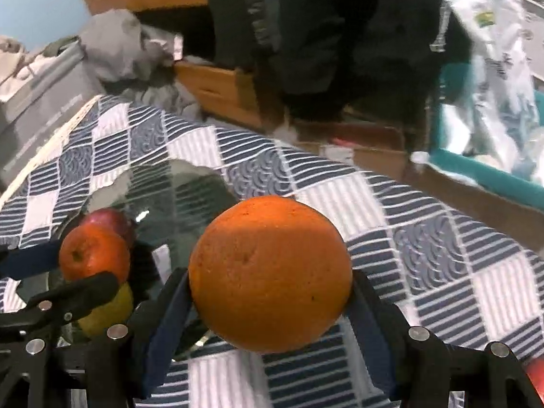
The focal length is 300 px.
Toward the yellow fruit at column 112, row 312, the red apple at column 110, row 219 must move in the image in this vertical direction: down.
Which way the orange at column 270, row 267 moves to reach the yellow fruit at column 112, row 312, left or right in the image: left.
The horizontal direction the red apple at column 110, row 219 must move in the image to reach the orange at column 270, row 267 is right.
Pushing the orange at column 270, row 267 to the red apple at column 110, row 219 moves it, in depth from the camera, farther
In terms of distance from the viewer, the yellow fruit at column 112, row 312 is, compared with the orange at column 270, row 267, farther.
